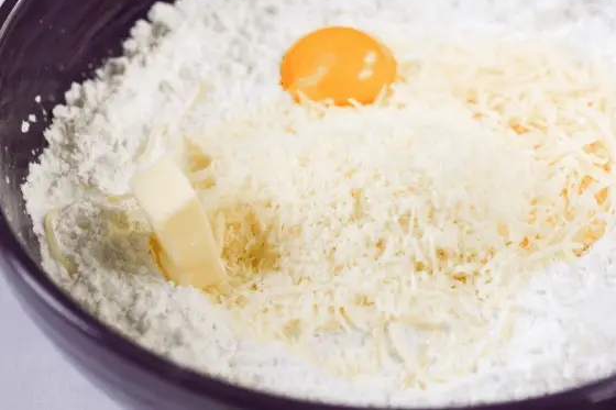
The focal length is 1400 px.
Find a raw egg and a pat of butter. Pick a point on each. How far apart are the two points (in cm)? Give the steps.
Raw egg: at (338, 67), depth ≈ 48.3 cm
Pat of butter: at (178, 225), depth ≈ 40.5 cm
Gap across the image ≈ 6.7 cm
Depth gap = 48.3 - 40.5 = 7.8 cm
Total distance = √(gap across the image² + depth gap²) = √(6.7² + 7.8²) = 10.3 cm
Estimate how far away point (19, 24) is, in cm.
44.2
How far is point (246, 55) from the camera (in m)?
0.497
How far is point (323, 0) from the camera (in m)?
0.525
